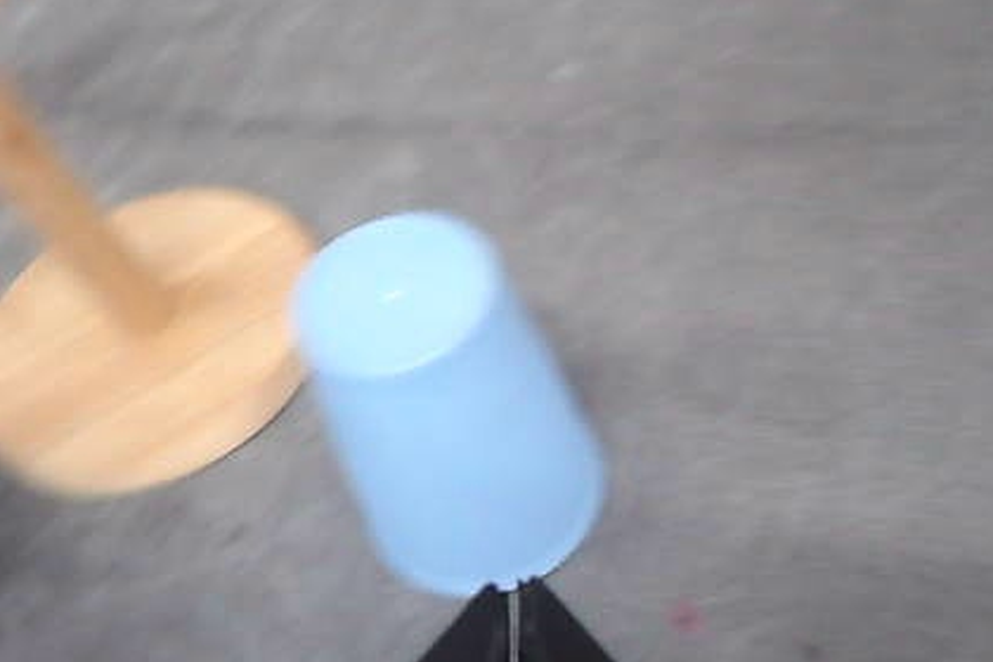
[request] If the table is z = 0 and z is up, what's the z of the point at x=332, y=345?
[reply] 10.5 cm
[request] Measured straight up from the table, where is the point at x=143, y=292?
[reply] 3.3 cm
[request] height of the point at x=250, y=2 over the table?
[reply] 0.0 cm
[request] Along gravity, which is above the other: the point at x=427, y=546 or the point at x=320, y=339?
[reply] the point at x=320, y=339
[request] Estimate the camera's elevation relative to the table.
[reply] 31.6 cm
